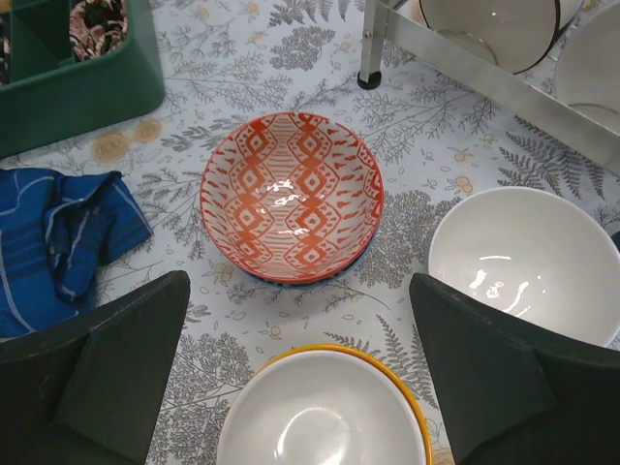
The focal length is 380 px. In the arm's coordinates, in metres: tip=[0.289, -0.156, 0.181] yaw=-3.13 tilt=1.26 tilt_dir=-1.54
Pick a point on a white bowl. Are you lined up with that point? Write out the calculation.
White bowl: pixel (322, 407)
Spot straight below the gripper: (315, 334)
Error right in the picture ≈ 0.004 m
Error up in the picture ≈ -0.052 m
Picture right, in the arm's axes = (cos(yaw), sin(yaw)) = (cos(-3.13), sin(-3.13)) = (-1.000, -0.012)
Picture up, in the arm's axes = (-sin(yaw), cos(yaw)) = (0.012, -1.000)
Move = error right × picture right + error up × picture up = 0.004 × (-1.000, -0.012) + (-0.052) × (0.012, -1.000) = (-0.005, 0.052) m
Goal = tip + move = (0.289, -0.156) + (-0.005, 0.052) = (0.284, -0.104) m
Distance to move = √((-0.005)² + 0.052²) = 0.052 m
Lined up (within 0.02 m)? 0.052 ≥ 0.02, so no
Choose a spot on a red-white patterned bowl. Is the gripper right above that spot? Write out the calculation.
Red-white patterned bowl: pixel (292, 193)
Spot straight below the gripper: (315, 334)
Error right in the picture ≈ -0.016 m
Error up in the picture ≈ 0.100 m
Picture right, in the arm's axes = (cos(yaw), sin(yaw)) = (cos(-3.13), sin(-3.13)) = (-1.000, -0.012)
Picture up, in the arm's axes = (-sin(yaw), cos(yaw)) = (0.012, -1.000)
Move = error right × picture right + error up × picture up = -0.016 × (-1.000, -0.012) + 0.100 × (0.012, -1.000) = (0.017, -0.100) m
Goal = tip + move = (0.289, -0.156) + (0.017, -0.100) = (0.306, -0.256) m
Distance to move = √(0.017² + (-0.100)²) = 0.101 m
Lined up (within 0.02 m)? 0.101 ≥ 0.02, so no
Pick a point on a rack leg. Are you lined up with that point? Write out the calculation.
Rack leg: pixel (375, 16)
Spot straight below the gripper: (315, 334)
Error right in the picture ≈ 0.053 m
Error up in the picture ≈ 0.229 m
Picture right, in the arm's axes = (cos(yaw), sin(yaw)) = (cos(-3.13), sin(-3.13)) = (-1.000, -0.012)
Picture up, in the arm's axes = (-sin(yaw), cos(yaw)) = (0.012, -1.000)
Move = error right × picture right + error up × picture up = 0.053 × (-1.000, -0.012) + 0.229 × (0.012, -1.000) = (-0.050, -0.230) m
Goal = tip + move = (0.289, -0.156) + (-0.050, -0.230) = (0.239, -0.386) m
Distance to move = √((-0.050)² + (-0.230)²) = 0.235 m
Lined up (within 0.02 m)? 0.235 ≥ 0.02, so no
